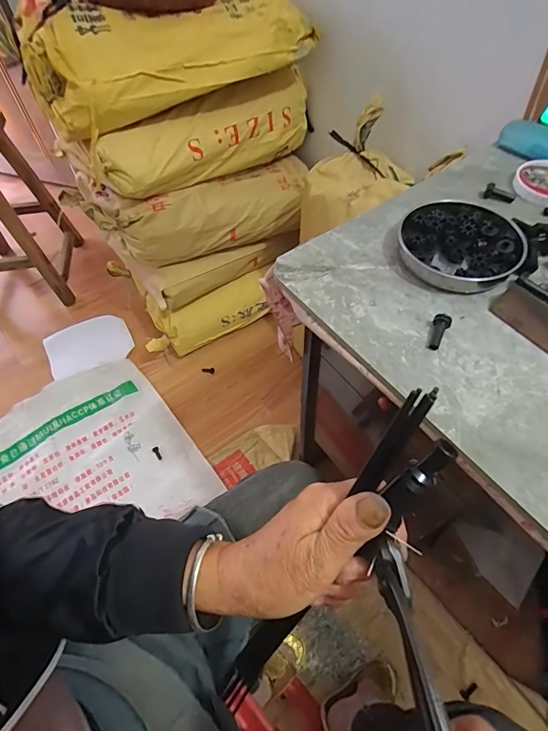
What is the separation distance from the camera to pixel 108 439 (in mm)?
1225

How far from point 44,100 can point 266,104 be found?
0.517m

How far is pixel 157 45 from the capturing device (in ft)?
2.767

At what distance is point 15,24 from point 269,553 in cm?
127.6

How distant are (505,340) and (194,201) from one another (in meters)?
0.888

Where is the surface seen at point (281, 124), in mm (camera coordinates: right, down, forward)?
(19, -654, 1104)

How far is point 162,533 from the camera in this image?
28.0 cm

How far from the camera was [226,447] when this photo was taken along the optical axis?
119.6 centimetres

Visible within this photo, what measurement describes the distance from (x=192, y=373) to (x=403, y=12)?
1.327m

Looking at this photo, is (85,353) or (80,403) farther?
(85,353)

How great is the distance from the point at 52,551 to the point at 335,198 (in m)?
0.841

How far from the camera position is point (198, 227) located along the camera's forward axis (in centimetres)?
110.6

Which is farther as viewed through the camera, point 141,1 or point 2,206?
point 2,206

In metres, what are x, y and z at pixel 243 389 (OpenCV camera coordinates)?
(-0.099, 0.077, 1.309)

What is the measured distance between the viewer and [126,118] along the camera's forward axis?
0.892 metres

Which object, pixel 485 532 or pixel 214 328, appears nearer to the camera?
pixel 485 532

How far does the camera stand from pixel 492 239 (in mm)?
476

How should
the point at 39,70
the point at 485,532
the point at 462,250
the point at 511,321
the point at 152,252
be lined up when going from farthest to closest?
the point at 152,252
the point at 485,532
the point at 39,70
the point at 462,250
the point at 511,321

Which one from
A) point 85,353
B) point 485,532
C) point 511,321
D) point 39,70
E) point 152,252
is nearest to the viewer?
point 511,321

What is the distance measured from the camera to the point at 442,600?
3.156ft

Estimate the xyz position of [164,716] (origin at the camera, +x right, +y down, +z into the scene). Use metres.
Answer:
(-0.089, 0.284, 0.332)

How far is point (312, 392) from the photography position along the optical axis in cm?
69.7

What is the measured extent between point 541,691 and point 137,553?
40.37 inches
